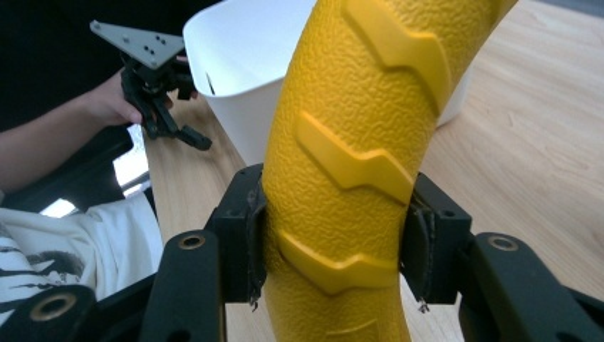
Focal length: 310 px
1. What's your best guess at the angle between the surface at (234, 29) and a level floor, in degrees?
approximately 85 degrees
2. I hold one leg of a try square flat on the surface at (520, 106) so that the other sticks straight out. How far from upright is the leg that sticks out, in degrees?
approximately 0 degrees
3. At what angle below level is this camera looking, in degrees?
approximately 48 degrees
